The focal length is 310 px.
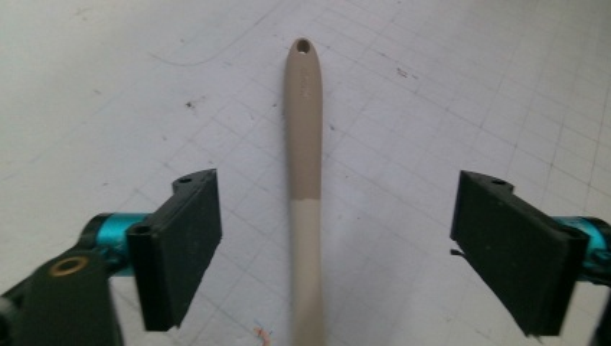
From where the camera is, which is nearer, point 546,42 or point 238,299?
point 238,299

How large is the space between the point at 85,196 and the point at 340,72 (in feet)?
0.56

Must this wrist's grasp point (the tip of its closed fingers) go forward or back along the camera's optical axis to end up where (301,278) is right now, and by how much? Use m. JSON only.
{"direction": "forward", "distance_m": 0.037}

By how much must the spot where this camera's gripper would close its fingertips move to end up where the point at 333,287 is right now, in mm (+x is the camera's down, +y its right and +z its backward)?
(48, 4, -38)

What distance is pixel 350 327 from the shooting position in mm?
143

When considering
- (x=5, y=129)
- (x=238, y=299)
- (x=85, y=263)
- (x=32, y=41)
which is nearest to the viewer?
(x=85, y=263)

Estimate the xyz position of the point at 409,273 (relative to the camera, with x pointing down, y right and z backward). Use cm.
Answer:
(5.1, 5.3, -15.7)

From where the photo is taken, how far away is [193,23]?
0.23 metres

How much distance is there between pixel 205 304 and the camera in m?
0.14

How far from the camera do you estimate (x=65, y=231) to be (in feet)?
0.50

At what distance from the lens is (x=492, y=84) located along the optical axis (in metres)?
0.23

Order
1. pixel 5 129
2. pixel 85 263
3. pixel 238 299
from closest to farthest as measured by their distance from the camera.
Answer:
1. pixel 85 263
2. pixel 238 299
3. pixel 5 129

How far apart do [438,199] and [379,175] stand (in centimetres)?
3.6

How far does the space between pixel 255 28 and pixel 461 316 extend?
0.23 meters

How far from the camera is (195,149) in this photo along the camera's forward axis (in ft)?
0.59

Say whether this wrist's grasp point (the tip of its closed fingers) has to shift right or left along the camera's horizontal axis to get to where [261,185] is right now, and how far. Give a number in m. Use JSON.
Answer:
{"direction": "left", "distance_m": 0.034}

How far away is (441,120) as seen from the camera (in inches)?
8.12

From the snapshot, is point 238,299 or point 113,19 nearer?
point 238,299

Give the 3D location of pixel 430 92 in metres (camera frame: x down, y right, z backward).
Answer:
(-0.056, 0.087, -0.217)

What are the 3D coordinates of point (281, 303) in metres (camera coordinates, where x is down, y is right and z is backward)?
(0.061, -0.011, -0.146)

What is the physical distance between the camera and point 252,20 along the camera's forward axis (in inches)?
9.31

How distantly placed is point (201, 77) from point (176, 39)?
4.1 cm

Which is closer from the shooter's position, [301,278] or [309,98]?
[301,278]

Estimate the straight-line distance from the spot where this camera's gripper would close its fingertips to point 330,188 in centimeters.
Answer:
6.2

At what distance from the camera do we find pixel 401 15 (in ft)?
0.84

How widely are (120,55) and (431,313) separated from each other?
243 millimetres

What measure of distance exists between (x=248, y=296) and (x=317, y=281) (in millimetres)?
33
